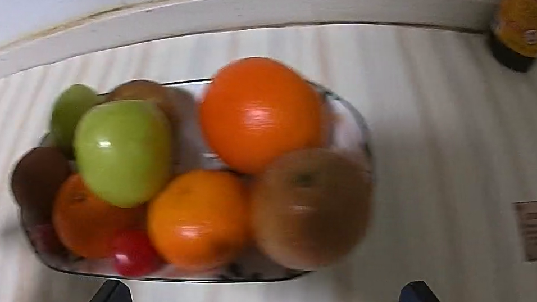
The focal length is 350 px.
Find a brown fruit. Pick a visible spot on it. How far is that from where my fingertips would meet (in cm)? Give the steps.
Where the fingertips would meet: pixel (267, 282), depth ≈ 12.9 cm
Brown fruit: pixel (311, 202), depth ≈ 14.9 cm
Forward = object depth - fingertip depth = 14.9 - 12.9 = 2.0 cm
Right of the fingertips ≈ 1.9 cm
Down from the fingertips ≈ -3.0 cm
Total distance = √(forward² + right² + down²) = √(2.0² + 1.9² + (-3.0)²) = 4.1 cm
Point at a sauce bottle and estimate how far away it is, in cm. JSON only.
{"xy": [533, 16], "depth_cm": 21.6}
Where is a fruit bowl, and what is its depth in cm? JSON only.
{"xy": [349, 136], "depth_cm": 23.3}
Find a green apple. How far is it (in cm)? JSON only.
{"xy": [124, 141], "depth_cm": 16.8}
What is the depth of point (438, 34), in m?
0.303
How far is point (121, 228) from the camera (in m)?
0.199
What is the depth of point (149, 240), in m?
0.193
